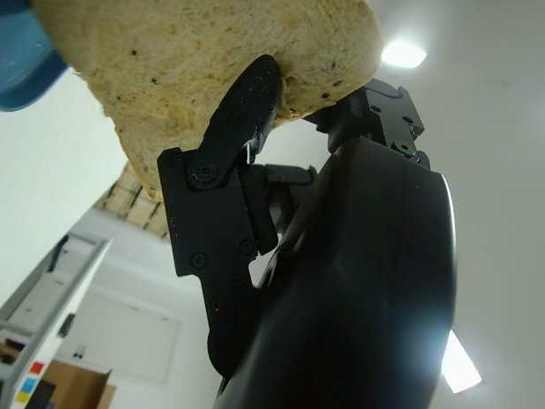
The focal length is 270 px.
Q1. Where along the depth axis is the spot at column 109, row 352, counting from the camera in m? Number only.
A1. 2.39

Q2. i need the depth for the spot at column 115, row 375
(Unit: m) Number only.
A2. 2.30

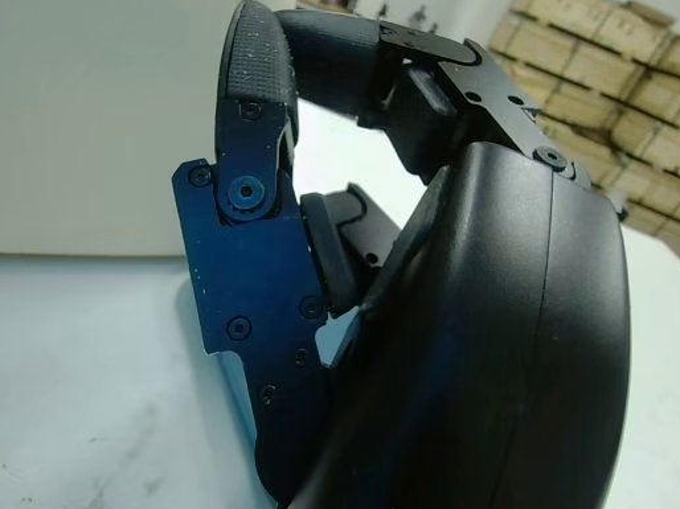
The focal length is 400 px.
Q3. Where along the depth axis is the spot at column 77, row 446, counting from the camera in m? Number only.
A3. 0.15

Q4. i need the depth for the spot at column 121, row 225
(Unit: m) Number only.
A4. 0.21

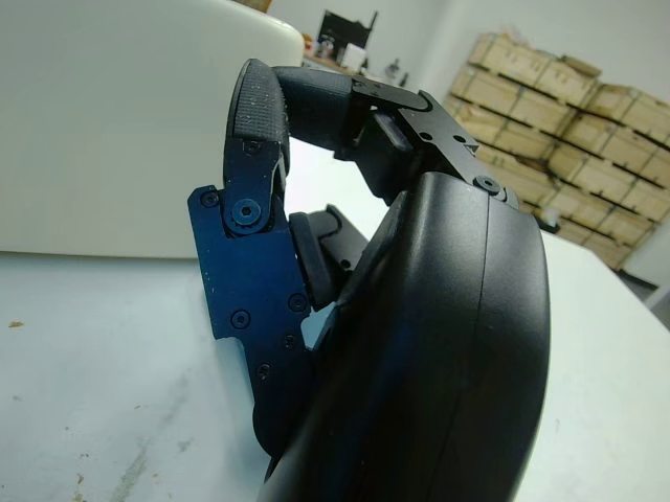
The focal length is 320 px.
Q5. Where along the depth axis is the spot at column 660, row 336, counting from the camera in m? Number only.
A5. 0.42

Q6. i need the depth for the spot at column 86, row 315
(Unit: m) Number only.
A6. 0.17

